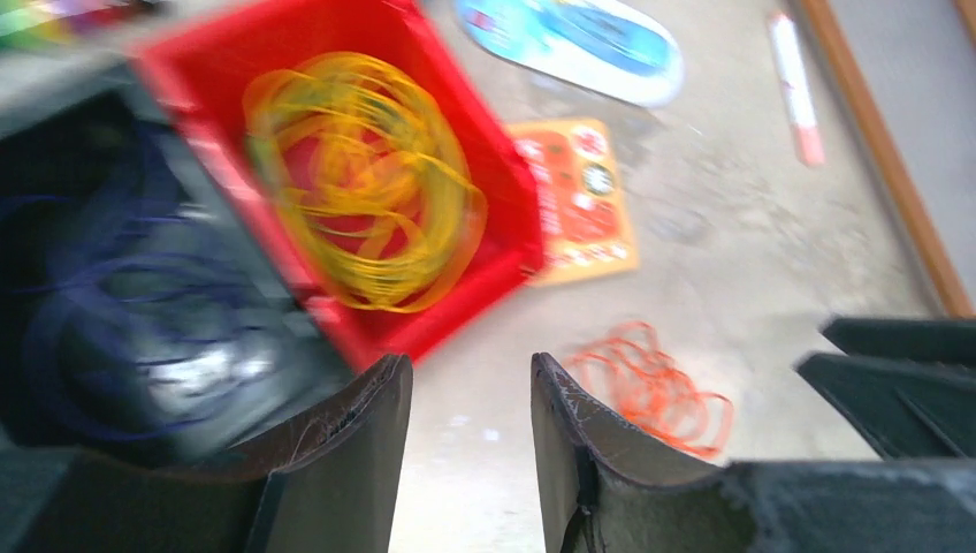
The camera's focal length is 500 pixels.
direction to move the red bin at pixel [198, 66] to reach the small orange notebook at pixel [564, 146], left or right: right
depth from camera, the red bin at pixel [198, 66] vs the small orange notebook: closer
